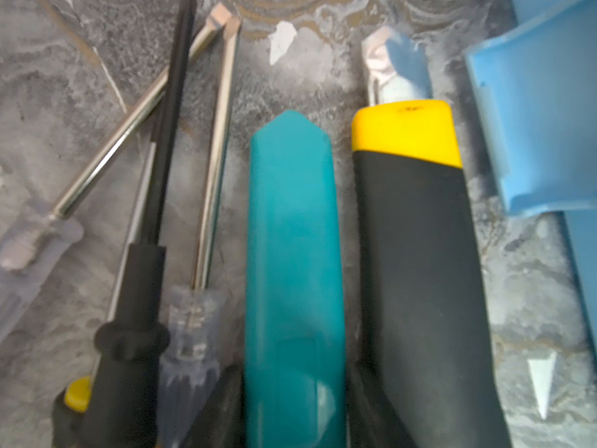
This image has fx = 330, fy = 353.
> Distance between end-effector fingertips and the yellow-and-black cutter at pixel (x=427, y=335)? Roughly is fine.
About 4 cm
